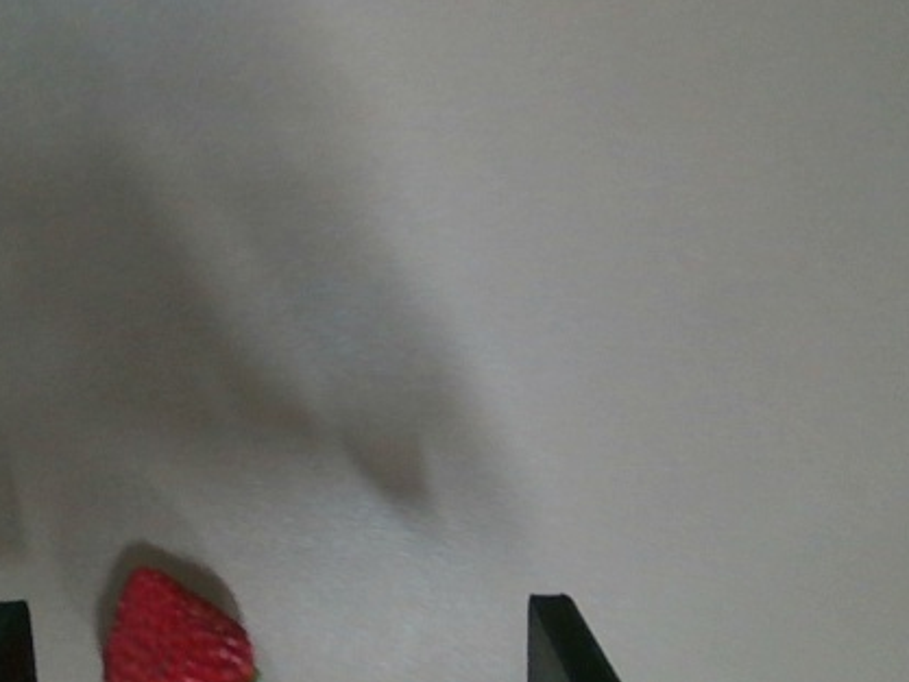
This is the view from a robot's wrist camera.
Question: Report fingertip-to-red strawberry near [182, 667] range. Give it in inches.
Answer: 0.8 in

